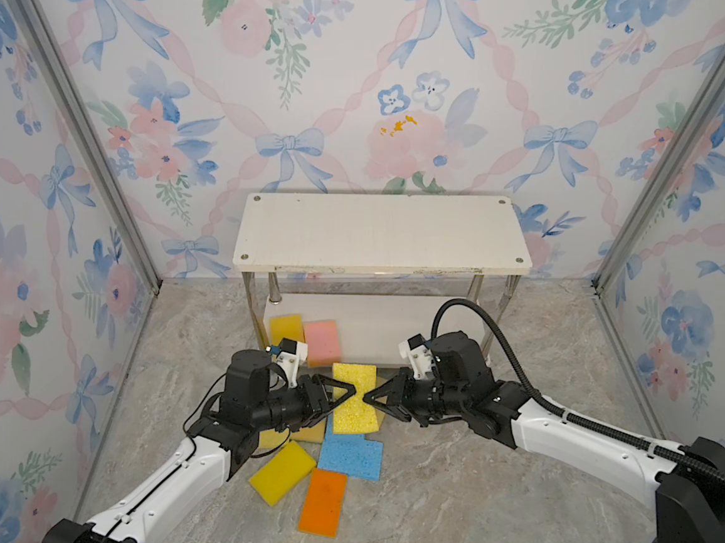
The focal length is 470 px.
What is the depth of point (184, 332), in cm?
113.0
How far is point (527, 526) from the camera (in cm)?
85.0
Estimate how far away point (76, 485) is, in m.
0.94
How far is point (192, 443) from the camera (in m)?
0.58
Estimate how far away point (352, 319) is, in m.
1.06
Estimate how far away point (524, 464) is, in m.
0.92
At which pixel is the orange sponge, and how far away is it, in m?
(322, 513), 0.855 m
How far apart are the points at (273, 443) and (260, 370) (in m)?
0.14
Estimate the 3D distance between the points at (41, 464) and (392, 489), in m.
0.63
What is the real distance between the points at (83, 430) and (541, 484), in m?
0.92
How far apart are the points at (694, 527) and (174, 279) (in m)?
1.19
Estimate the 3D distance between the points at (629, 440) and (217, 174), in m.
0.92
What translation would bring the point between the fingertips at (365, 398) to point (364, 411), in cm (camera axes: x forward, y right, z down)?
-1.6, -0.4, 1.9
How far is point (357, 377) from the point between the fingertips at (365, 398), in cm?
4.0
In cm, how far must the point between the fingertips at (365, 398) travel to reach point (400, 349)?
10.3
